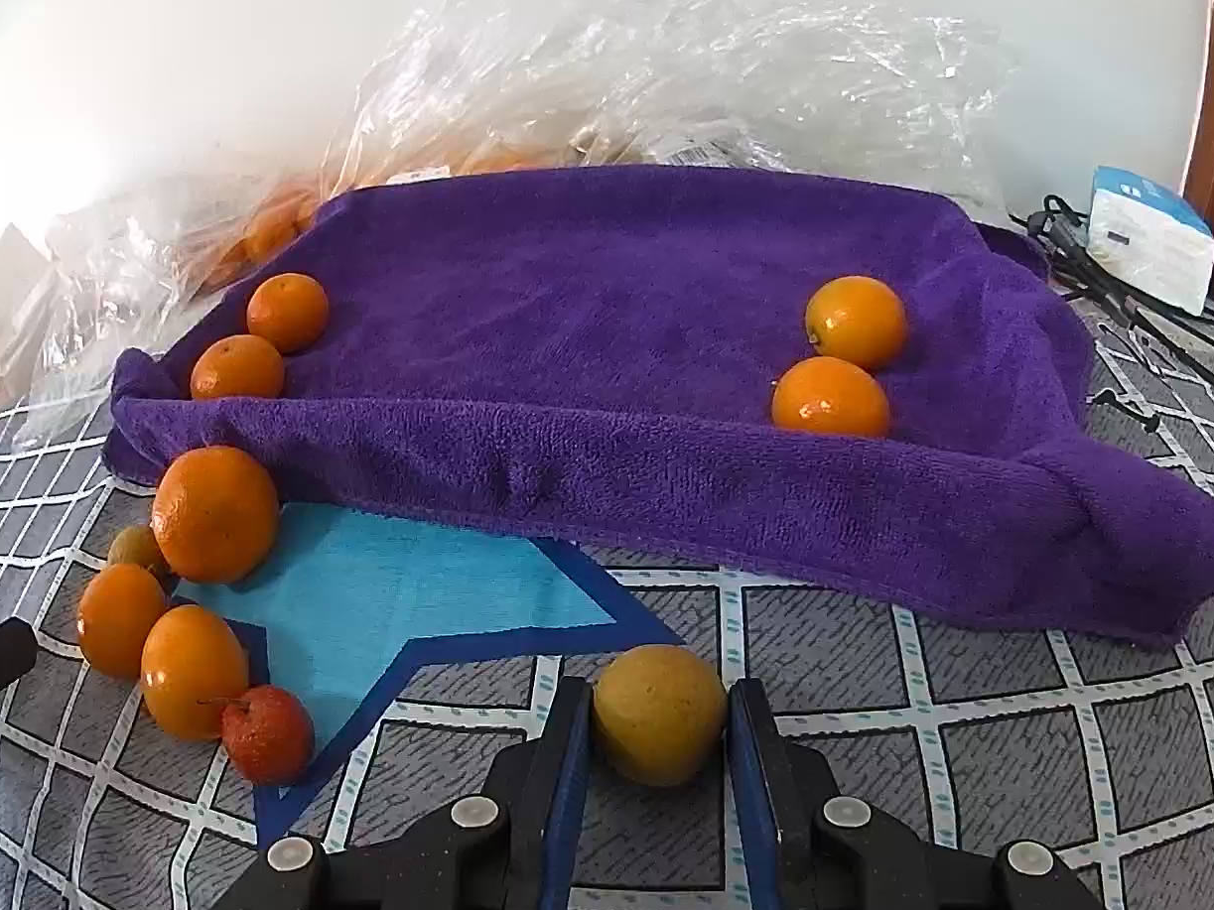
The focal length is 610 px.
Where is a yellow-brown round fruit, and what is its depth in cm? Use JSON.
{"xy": [656, 700], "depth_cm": 10.8}
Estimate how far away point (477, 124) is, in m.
0.321
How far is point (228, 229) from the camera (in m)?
0.273
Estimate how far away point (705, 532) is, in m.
0.147
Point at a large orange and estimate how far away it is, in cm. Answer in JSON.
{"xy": [214, 507], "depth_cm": 13.9}
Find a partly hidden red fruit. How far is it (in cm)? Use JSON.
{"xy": [264, 722], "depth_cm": 10.9}
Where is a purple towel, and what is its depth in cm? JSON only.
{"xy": [546, 350], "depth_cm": 21.4}
